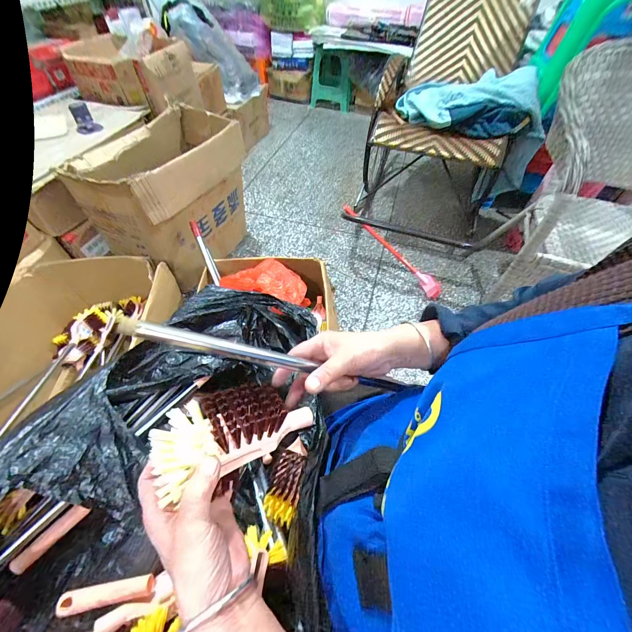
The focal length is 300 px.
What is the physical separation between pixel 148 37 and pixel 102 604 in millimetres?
1743

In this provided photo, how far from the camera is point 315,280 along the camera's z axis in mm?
1051

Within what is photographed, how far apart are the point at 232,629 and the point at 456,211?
1.749m

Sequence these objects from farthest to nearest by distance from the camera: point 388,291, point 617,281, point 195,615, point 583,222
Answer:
point 388,291, point 583,222, point 195,615, point 617,281

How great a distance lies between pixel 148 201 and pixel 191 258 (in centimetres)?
27.9

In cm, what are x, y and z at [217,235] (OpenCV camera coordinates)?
(-38.7, -31.5, 116.2)

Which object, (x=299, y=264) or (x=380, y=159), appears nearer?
(x=299, y=264)

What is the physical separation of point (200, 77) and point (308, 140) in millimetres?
733

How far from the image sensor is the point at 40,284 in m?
0.921

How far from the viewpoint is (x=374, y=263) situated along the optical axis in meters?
1.343

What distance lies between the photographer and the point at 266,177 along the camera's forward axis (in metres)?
1.753

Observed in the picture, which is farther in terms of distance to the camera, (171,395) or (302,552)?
(171,395)

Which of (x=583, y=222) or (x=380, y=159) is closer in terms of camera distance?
(x=583, y=222)

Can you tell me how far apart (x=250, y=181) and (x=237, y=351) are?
1650 mm

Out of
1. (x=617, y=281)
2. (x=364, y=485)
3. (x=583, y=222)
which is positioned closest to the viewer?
(x=617, y=281)

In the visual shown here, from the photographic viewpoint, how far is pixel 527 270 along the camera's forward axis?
0.793m

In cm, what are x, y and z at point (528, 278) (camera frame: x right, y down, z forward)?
(57.6, -10.2, 80.2)

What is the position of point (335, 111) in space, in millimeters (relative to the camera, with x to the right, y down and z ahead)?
(153, -1564, 2260)

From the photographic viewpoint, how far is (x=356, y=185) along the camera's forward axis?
1776 mm

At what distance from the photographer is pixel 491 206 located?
5.241 ft

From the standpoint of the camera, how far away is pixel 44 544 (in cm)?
34.8

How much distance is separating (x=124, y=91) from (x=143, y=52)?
0.708ft

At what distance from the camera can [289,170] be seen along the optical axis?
1792mm
